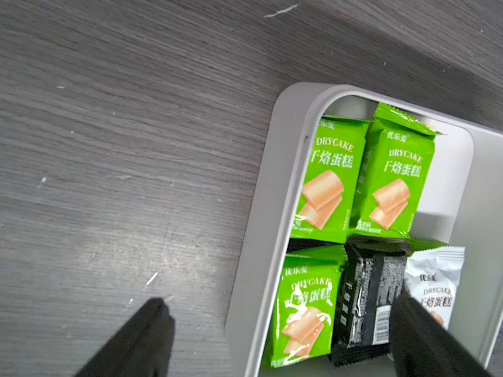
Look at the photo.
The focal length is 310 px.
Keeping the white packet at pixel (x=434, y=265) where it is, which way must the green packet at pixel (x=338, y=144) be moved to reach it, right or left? right
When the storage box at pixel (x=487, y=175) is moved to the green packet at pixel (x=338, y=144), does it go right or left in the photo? left
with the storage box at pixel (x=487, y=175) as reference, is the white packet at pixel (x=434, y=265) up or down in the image down
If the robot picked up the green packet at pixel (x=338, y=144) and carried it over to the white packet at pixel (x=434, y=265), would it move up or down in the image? down
